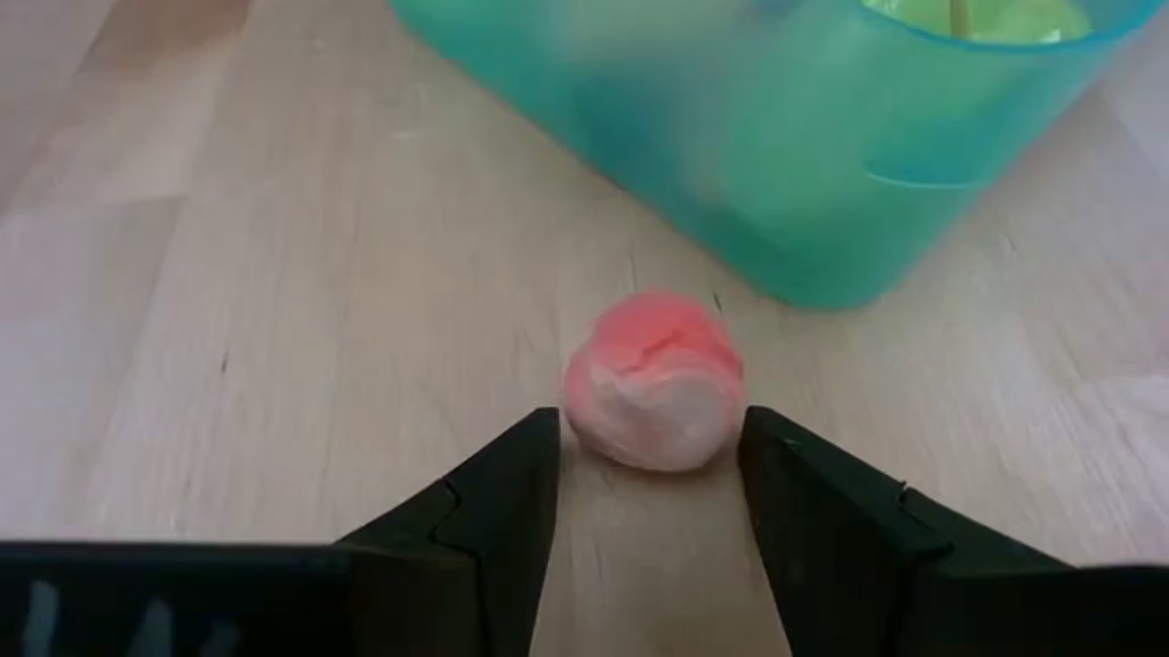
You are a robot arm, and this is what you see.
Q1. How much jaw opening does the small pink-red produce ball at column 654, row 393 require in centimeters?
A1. 3.1 cm.

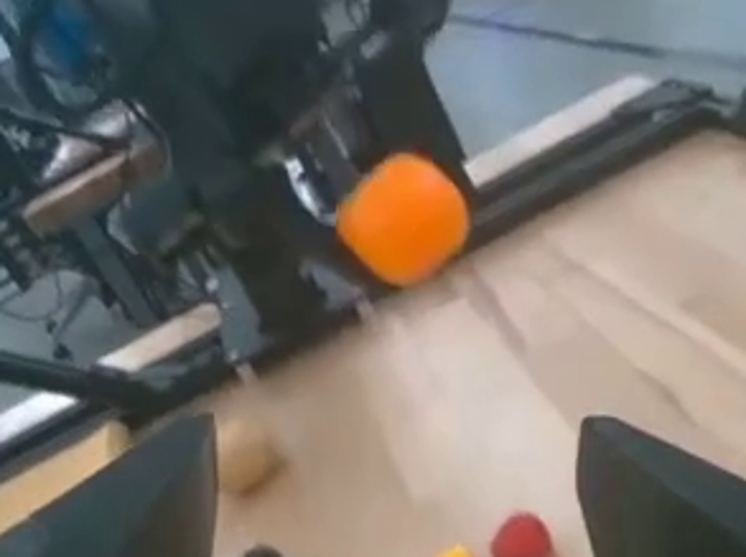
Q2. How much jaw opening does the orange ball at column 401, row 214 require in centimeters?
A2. 5.1 cm.

